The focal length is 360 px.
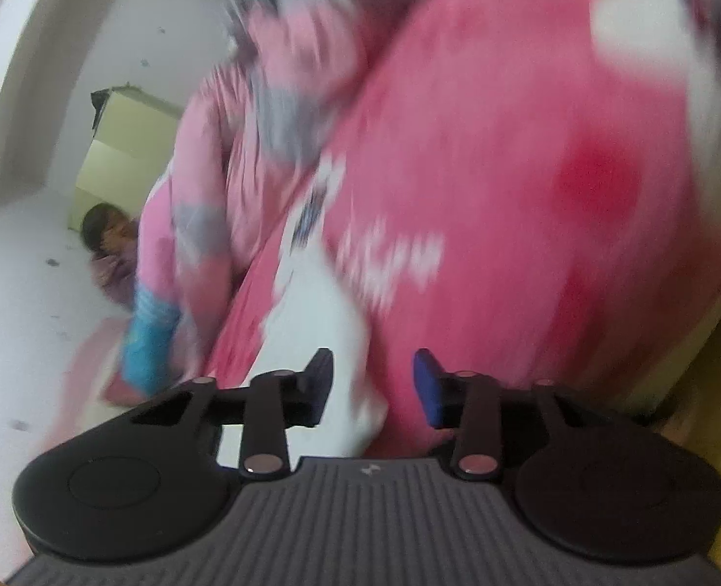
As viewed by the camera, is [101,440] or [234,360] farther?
[234,360]

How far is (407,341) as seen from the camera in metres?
0.224

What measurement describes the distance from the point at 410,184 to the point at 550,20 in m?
0.188

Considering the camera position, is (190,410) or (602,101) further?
(602,101)

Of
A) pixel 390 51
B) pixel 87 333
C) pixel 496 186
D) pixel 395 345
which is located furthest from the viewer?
pixel 87 333

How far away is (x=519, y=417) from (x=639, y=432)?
1.16 inches

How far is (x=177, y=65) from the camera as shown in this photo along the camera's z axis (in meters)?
1.999

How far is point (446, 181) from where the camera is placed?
0.247 meters

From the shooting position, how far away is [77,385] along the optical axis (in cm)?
123.4

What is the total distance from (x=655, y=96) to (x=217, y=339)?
0.979 m

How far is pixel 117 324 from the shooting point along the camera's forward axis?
1.652 meters

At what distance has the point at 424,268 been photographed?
0.235 metres

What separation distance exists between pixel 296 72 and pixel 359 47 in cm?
12.4

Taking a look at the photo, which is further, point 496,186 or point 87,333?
point 87,333

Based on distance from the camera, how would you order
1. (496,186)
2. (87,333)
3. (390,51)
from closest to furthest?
(496,186)
(390,51)
(87,333)

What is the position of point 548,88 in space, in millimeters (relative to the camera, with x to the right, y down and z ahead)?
(117, -127, 180)

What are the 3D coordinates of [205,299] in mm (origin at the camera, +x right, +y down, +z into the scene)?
(-390, 20, 859)

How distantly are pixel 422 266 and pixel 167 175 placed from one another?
956 mm

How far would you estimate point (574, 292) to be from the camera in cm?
13.8

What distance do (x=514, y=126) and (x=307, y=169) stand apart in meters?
0.510

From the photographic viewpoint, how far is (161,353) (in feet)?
3.094

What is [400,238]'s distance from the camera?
278mm

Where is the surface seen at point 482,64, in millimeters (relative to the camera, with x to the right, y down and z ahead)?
(108, -203, 266)
